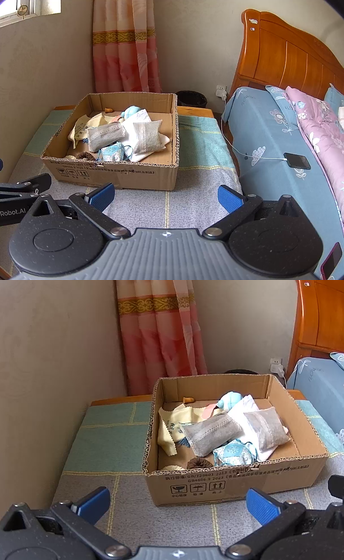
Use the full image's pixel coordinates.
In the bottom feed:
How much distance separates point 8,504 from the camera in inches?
8.02

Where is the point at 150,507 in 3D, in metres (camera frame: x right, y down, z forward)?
(-0.031, 0.123, 0.278)

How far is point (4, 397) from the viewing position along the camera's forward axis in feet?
0.725

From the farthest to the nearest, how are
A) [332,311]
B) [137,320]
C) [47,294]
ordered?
1. [332,311]
2. [137,320]
3. [47,294]

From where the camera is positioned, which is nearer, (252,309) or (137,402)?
(137,402)

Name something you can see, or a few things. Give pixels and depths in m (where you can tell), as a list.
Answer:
- open cardboard box (237,483): 0.248 m
- light blue plush (230,399): 0.379 m
- yellow cloth (169,430)
- wall (25,390): 0.271 m
- brown scrunchie (199,464)

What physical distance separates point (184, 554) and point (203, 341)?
1.241 meters

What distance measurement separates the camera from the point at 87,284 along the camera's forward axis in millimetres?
458

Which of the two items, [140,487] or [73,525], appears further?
[140,487]

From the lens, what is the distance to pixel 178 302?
725mm

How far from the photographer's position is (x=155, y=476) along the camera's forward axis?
0.759 ft

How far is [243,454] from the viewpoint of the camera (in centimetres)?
29.2

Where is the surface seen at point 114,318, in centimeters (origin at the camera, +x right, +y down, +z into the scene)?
(-21.9, -38.9, 71.1)

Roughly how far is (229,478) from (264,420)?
141mm

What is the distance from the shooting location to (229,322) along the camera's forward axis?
110.2 cm

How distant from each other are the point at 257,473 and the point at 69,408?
378 mm

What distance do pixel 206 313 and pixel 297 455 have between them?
1017 mm

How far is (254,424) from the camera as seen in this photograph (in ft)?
1.094
